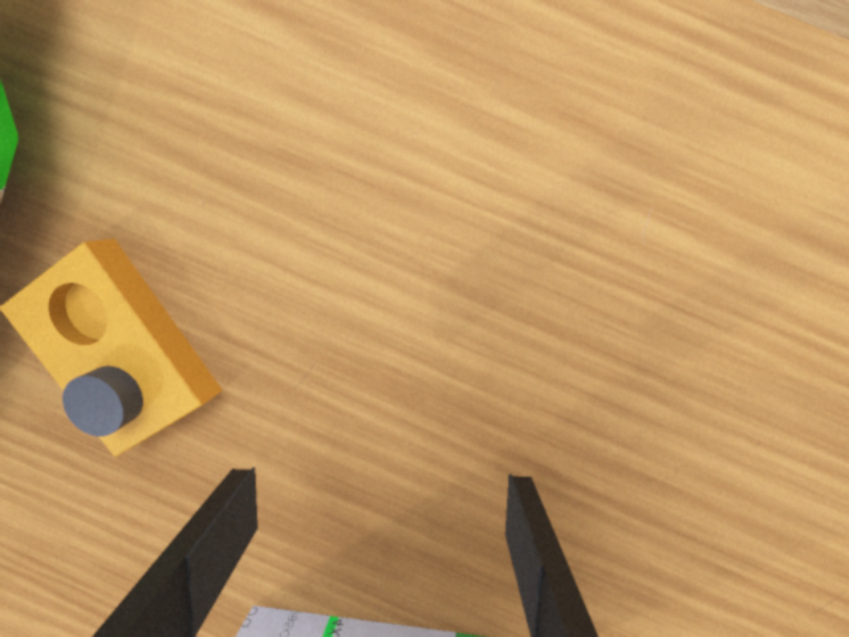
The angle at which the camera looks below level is 74°.
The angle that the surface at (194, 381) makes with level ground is 89°.
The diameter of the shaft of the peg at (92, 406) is 0.022 meters.
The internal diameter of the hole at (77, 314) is 0.022 meters.
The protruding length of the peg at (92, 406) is 0.010 meters.
